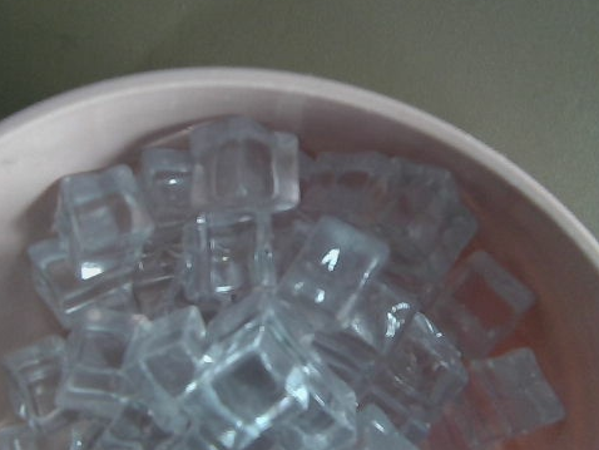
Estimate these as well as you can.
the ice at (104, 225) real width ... 1.1 inches
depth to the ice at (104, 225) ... 6.3 inches
